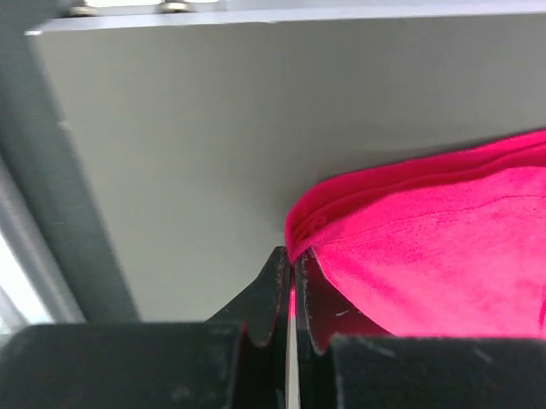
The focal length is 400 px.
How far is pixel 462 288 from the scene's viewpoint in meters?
0.164

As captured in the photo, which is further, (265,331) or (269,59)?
(269,59)

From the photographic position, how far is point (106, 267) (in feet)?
0.549

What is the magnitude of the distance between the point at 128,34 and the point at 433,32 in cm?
9.1

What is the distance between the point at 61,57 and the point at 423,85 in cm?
11.2

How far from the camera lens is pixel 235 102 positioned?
0.420 feet

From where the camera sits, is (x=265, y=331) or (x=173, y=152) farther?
(x=173, y=152)

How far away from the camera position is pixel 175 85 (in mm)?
124

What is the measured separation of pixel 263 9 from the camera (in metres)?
0.113

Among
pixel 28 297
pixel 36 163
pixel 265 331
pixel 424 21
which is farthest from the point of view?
pixel 28 297

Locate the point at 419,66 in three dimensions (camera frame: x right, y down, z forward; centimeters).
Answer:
(4.7, -4.4, 12.3)

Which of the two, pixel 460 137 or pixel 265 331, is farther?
pixel 460 137

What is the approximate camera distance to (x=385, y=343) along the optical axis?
0.107 feet

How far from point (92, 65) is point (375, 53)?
0.086m

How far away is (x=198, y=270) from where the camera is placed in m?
0.171

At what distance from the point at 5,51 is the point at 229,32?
65 millimetres

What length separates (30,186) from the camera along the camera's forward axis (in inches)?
5.64

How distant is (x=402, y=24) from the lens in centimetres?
11.6

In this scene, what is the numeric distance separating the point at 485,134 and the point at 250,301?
10.5cm

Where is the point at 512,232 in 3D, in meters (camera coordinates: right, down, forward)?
(0.094, 0.011, 0.150)

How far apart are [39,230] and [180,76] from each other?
0.278 feet

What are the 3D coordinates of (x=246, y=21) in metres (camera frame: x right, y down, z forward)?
(-0.007, -0.052, 0.113)

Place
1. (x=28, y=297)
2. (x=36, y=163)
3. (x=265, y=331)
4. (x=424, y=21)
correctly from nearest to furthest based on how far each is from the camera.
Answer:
1. (x=265, y=331)
2. (x=424, y=21)
3. (x=36, y=163)
4. (x=28, y=297)
